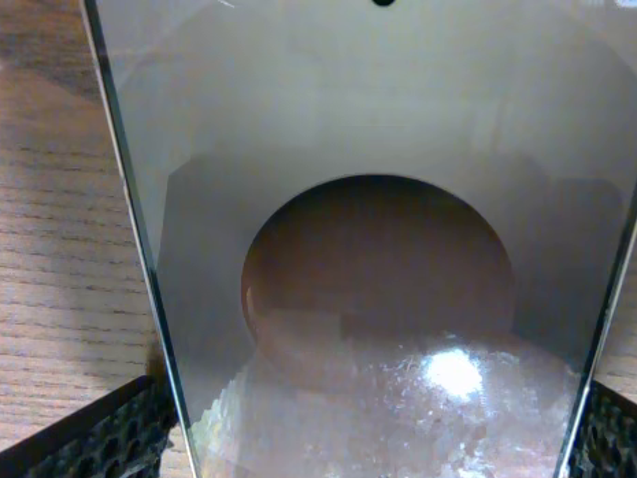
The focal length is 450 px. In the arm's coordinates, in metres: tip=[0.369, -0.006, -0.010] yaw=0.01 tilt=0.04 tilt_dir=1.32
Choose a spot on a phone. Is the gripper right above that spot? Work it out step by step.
Phone: pixel (388, 152)
Going straight down, the gripper lands at: (364, 404)
Offset right in the picture ≈ 0.004 m
Offset up in the picture ≈ 0.056 m
Picture right, in the arm's axes = (cos(yaw), sin(yaw)) = (cos(0.01), sin(0.01)) = (1.000, 0.010)
Picture up, in the arm's axes = (-sin(yaw), cos(yaw)) = (-0.010, 1.000)
Move = offset right × picture right + offset up × picture up = 0.004 × (1.000, 0.010) + 0.056 × (-0.010, 1.000) = (0.003, 0.056) m
Goal = tip + move = (0.369, -0.006) + (0.003, 0.056) = (0.372, 0.050) m
Distance to move = √(0.003² + 0.056²) = 0.056 m
Lined up (within 0.02 m)? 0.056 ≥ 0.02, so no
